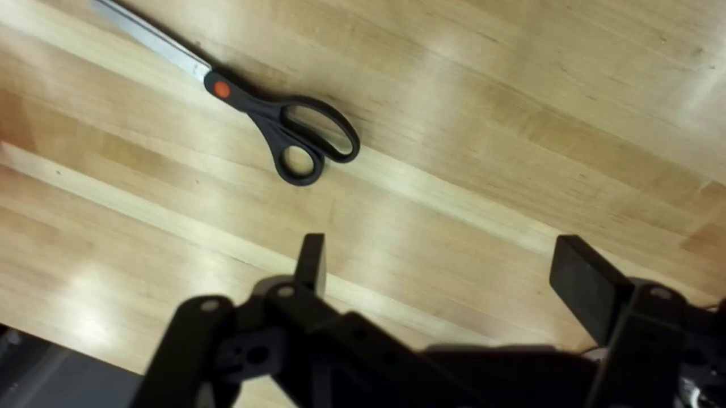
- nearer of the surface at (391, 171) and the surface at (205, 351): the surface at (205, 351)
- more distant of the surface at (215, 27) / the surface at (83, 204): the surface at (83, 204)
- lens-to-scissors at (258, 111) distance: 28.6 centimeters
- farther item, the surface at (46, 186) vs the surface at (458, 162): the surface at (46, 186)
